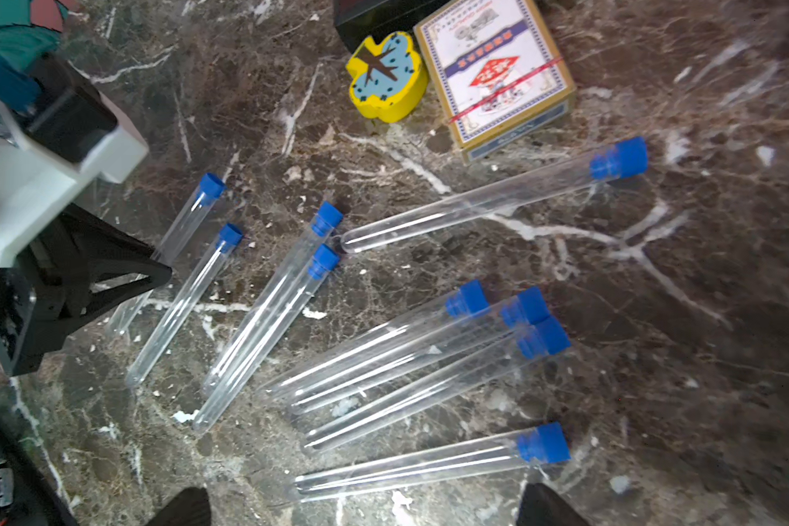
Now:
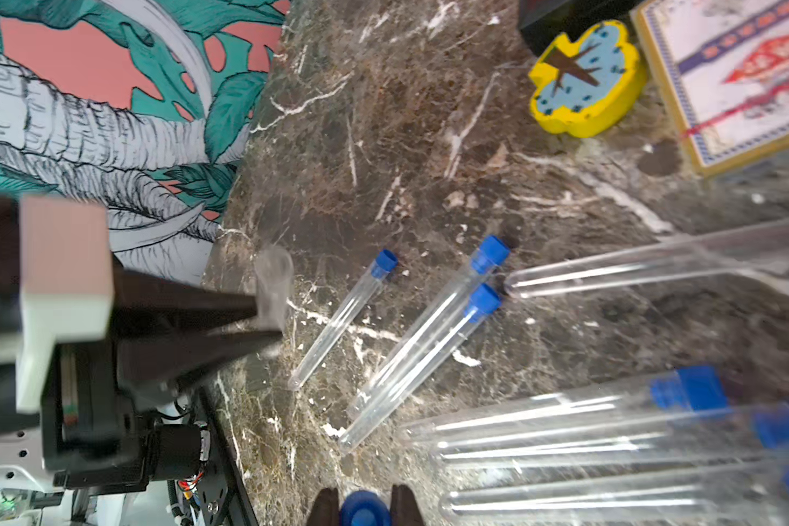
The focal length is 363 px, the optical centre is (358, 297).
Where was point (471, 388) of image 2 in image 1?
[321, 337]
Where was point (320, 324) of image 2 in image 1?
[160, 310]
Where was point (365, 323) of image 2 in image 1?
[214, 299]
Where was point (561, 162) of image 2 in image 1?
[376, 142]
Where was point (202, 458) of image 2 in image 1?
[3, 504]
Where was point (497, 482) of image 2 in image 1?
[347, 410]
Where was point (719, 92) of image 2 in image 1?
[468, 92]
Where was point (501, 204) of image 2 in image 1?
[333, 177]
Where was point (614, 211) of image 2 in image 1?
[414, 179]
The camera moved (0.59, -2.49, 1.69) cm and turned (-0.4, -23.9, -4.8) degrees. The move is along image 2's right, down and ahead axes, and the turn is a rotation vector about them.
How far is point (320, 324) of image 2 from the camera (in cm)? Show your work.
Match in image 1: (160, 310)
Lens distortion: small
With the camera's turn undone = (160, 310) rotated by (0.4, 23.9, 4.8) degrees = (328, 297)
Disparity in y = 297 − 324 = -27 px
Pixels from centre = 297 − 297 = 0 px
Depth = (focal length × move down − pixels from centre × move ahead) / disparity = (363 × (-2.49) − 0 × 1.69) / (-27) = (-903.87 − 0) / (-27) = -903.87 / (-27) = 33.5 cm
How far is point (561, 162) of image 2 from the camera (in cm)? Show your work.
Match in image 1: (376, 142)
Lens distortion: small, but non-square pixels can throw off triangulation
Depth ≈ 20.0 cm
